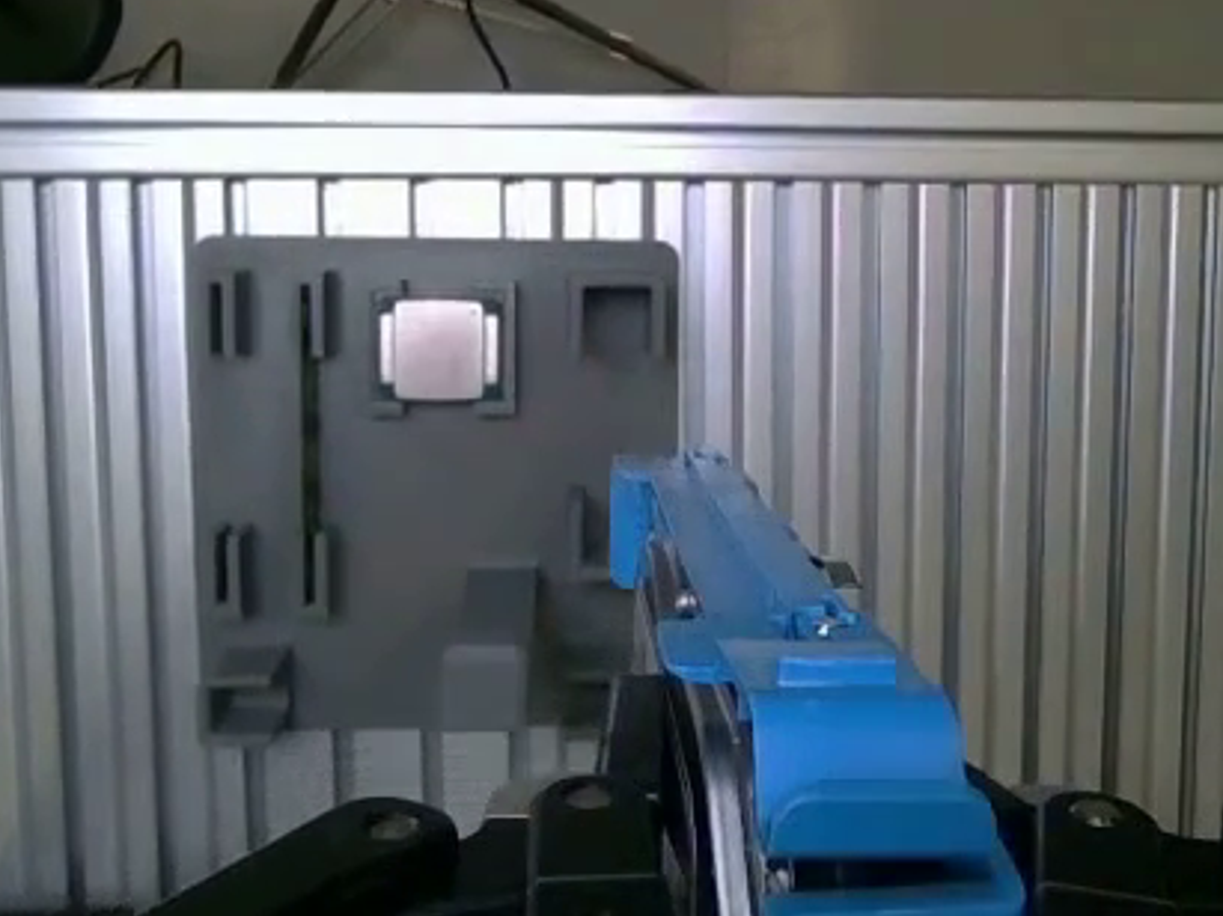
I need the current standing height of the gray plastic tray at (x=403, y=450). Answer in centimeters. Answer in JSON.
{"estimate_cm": 14.8}
